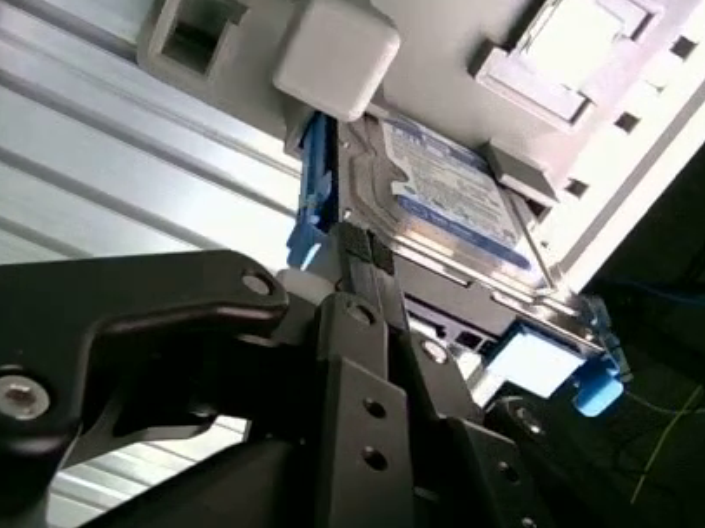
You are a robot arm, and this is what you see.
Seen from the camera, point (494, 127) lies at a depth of 35 cm.
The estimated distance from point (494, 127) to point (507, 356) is 15 cm.
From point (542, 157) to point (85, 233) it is 25 cm.
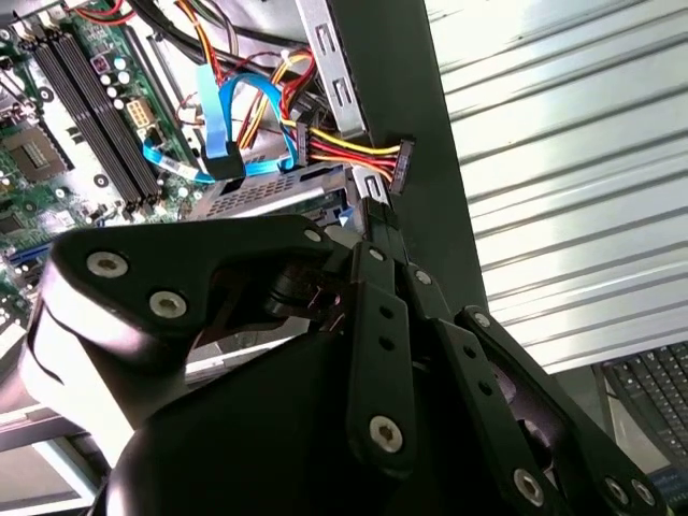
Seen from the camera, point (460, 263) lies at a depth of 23 cm.
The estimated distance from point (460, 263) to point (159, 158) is 22 cm.
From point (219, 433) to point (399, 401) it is 3 cm.
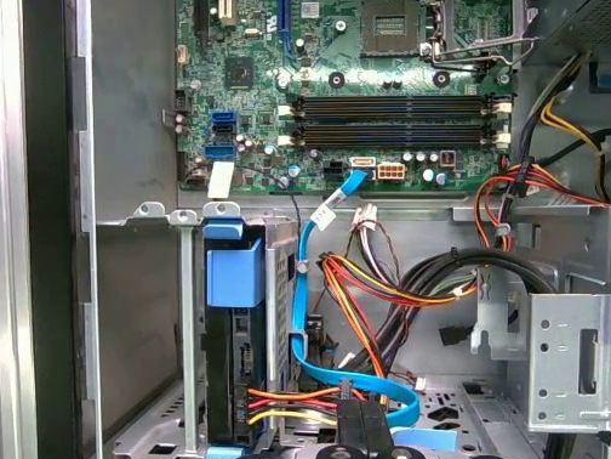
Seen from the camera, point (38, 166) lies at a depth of 21 cm.
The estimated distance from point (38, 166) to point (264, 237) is 10 cm.
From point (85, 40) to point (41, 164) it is 6 cm.
